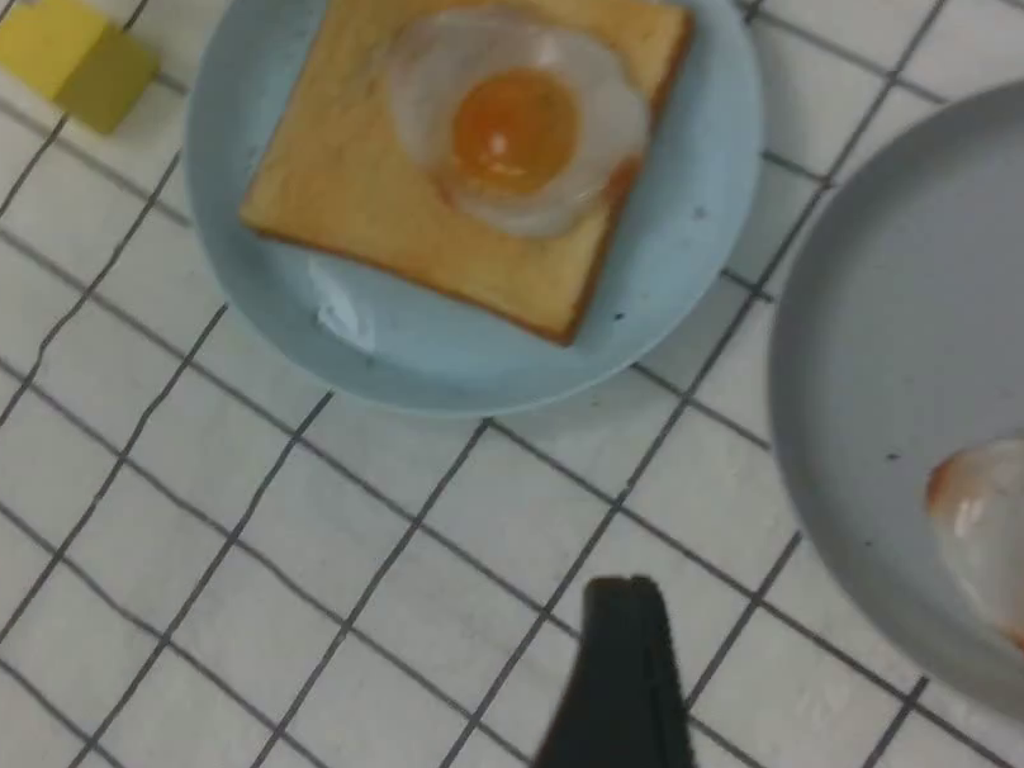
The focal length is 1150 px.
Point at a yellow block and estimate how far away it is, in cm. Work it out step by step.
Position in the image: (56, 43)
Endpoints: (43, 97), (101, 14)
Span in pixels = sqrt((101 - 43)**2 + (97 - 14)**2) = 101 px
True span ~ 3.4 cm
Distance from the camera = focal length * true span / span in pixels = 1150 * 3.4 / 101 = 38.7 cm
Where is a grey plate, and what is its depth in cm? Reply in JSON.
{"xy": [939, 354], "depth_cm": 33.4}
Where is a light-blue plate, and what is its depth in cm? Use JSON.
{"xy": [393, 344], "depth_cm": 37.4}
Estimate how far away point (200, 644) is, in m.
0.369
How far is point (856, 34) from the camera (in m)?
0.360
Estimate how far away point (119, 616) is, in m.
0.377
